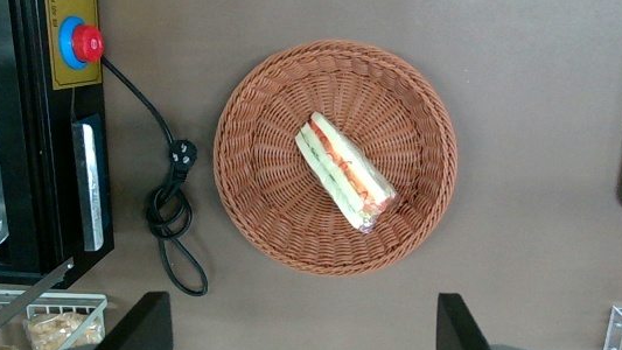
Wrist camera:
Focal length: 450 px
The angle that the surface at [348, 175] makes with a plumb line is 48°.
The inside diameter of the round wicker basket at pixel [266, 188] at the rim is 274 mm.
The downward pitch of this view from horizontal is 73°.
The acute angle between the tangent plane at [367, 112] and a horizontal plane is 2°.
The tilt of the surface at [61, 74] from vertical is 1°.
